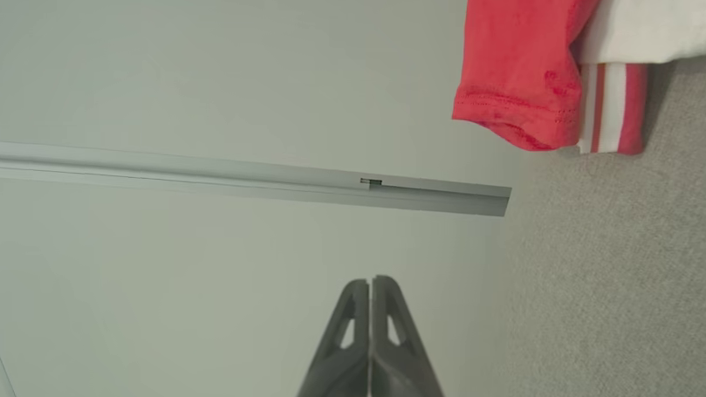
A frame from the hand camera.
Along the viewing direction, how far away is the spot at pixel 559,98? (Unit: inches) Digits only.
8.3
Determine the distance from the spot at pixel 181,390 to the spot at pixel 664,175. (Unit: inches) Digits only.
38.6
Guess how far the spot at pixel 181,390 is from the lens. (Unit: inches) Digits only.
35.7
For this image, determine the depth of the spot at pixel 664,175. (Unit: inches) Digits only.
7.6
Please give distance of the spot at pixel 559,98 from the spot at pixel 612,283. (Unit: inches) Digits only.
3.9
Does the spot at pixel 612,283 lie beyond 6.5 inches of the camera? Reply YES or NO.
YES.
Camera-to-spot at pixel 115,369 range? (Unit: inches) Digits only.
35.1
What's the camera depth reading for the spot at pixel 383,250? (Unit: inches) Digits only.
30.8
